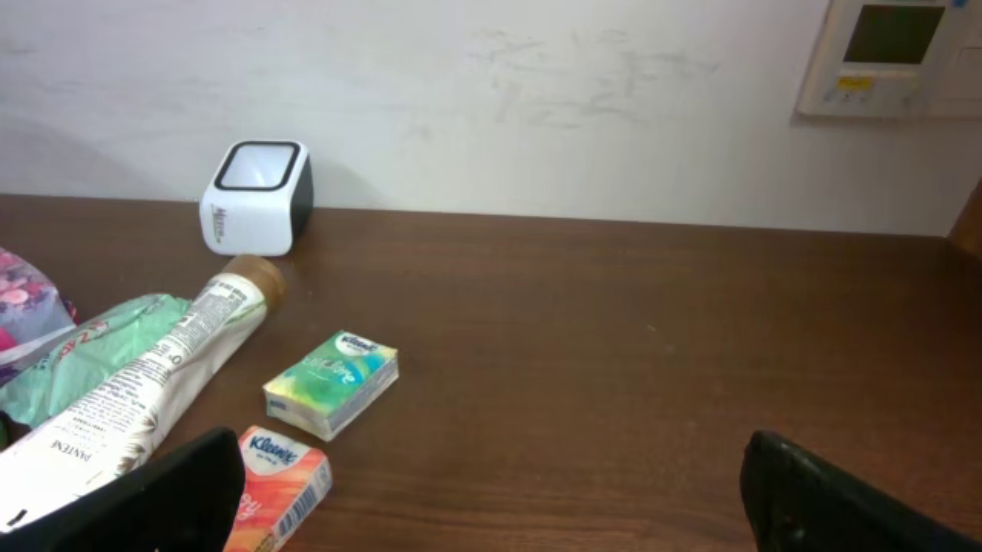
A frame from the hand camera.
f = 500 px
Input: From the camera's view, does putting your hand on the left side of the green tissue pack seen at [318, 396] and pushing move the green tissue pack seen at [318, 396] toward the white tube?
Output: no
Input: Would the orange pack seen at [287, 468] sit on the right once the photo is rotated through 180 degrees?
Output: yes
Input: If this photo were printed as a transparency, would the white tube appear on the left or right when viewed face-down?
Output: right
